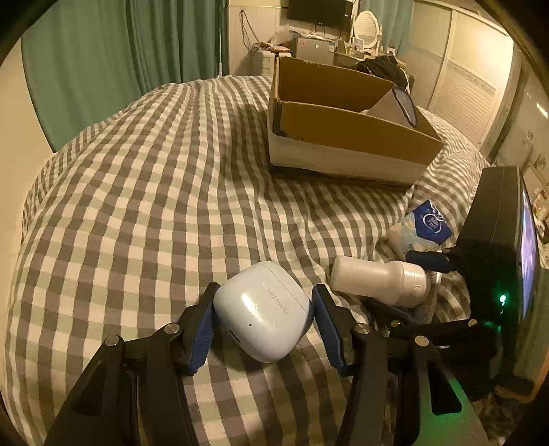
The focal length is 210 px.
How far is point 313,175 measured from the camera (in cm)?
24.9

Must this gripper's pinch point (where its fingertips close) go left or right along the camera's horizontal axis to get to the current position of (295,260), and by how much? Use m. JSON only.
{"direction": "right", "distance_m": 0.025}

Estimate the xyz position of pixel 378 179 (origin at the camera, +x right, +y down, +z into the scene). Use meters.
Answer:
(0.148, -0.073, 0.246)

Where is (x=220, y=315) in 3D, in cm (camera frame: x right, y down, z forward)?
(-2.1, 3.7, 9.0)

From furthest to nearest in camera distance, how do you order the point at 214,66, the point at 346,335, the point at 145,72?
the point at 214,66 > the point at 145,72 > the point at 346,335

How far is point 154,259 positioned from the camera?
113 mm

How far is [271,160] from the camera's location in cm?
23.6

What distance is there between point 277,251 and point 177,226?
86mm

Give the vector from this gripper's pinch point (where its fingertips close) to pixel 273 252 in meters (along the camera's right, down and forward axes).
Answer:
(0.007, -0.020, 0.050)

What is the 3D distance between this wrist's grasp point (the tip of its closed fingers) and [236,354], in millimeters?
45

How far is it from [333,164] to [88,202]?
239 mm

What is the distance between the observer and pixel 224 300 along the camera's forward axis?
3.56 inches

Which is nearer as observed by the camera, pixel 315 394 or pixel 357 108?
pixel 315 394

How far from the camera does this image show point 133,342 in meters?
0.065

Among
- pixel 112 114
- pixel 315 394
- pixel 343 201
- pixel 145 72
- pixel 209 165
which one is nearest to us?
pixel 315 394

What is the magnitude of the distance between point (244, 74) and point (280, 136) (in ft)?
7.056

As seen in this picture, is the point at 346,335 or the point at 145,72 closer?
the point at 346,335

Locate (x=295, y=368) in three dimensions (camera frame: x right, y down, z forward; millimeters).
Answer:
(16, 77, 103)

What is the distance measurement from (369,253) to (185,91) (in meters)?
0.375

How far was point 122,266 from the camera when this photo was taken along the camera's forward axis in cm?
9.7

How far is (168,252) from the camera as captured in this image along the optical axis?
122 millimetres

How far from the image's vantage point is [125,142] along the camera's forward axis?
14.7 cm

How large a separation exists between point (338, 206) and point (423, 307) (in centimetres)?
14.7

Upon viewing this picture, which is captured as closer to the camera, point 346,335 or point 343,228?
point 346,335

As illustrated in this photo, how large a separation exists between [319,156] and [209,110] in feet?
0.531

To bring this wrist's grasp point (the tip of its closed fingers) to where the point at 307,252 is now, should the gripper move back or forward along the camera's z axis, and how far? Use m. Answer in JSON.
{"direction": "forward", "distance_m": 0.055}

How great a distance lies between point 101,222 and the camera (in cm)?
10.1
